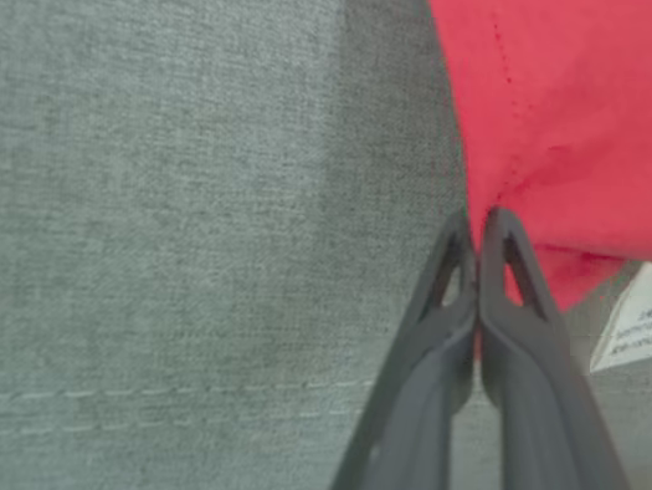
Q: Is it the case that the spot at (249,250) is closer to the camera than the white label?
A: yep
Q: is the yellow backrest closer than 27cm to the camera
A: no yellow backrest in view
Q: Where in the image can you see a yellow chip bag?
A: no yellow chip bag in this image
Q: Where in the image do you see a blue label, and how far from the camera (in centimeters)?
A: not visible
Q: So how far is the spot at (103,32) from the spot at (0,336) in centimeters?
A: ~6.0cm
